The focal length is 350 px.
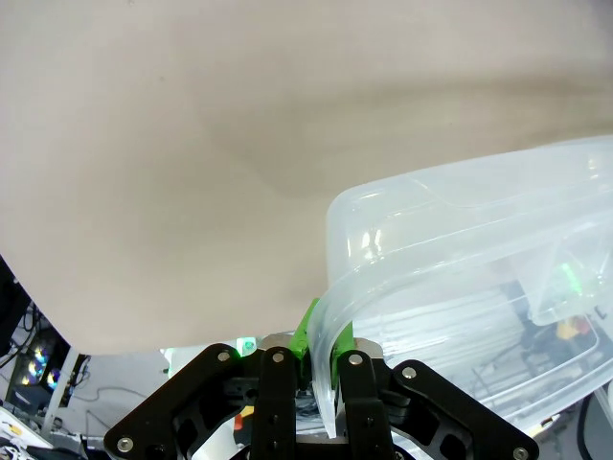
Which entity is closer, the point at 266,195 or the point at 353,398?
the point at 353,398

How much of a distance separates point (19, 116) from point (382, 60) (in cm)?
36.2

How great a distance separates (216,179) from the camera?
31.9 cm

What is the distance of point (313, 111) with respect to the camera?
0.945 feet

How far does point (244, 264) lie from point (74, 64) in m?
0.275

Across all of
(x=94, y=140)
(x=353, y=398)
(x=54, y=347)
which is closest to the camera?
(x=353, y=398)

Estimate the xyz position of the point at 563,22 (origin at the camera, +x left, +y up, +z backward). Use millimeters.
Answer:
(-262, 217, -233)

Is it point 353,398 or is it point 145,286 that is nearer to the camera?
point 353,398

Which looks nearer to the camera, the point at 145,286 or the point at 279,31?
the point at 279,31

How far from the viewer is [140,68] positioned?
252 mm

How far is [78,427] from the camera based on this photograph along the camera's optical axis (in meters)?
2.396

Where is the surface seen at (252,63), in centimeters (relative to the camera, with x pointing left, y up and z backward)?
(4.5, 14.1, -26.1)

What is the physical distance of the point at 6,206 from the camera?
0.309m

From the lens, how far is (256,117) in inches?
11.33

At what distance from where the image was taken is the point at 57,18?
0.688 feet

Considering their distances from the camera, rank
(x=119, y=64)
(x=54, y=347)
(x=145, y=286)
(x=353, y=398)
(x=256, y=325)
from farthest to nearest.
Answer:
(x=54, y=347) → (x=256, y=325) → (x=145, y=286) → (x=119, y=64) → (x=353, y=398)

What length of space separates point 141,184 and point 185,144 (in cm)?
6.5

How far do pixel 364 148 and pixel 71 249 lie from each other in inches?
13.88

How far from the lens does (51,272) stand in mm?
370

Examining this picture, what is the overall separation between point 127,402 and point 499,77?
2749mm

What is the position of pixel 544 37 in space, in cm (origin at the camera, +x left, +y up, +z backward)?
(-23.6, 19.5, -24.5)

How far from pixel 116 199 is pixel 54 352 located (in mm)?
1854

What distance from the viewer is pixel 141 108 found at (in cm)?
27.3
